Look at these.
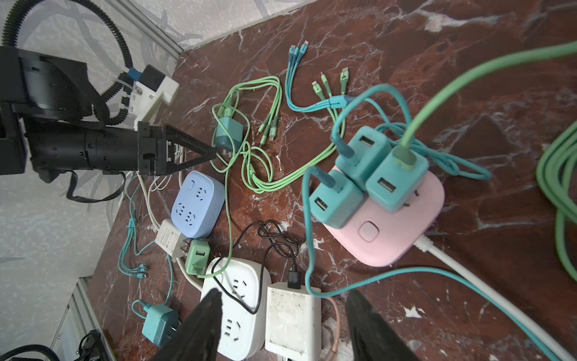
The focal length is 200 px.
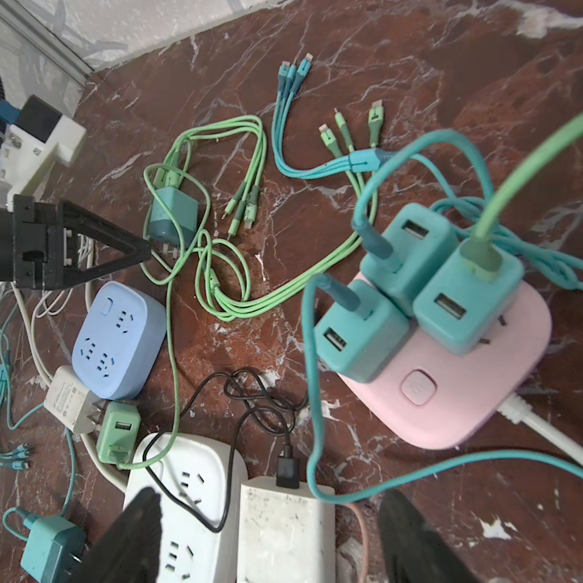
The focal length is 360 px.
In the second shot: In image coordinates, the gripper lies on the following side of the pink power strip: left.
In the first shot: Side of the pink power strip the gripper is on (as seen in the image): left
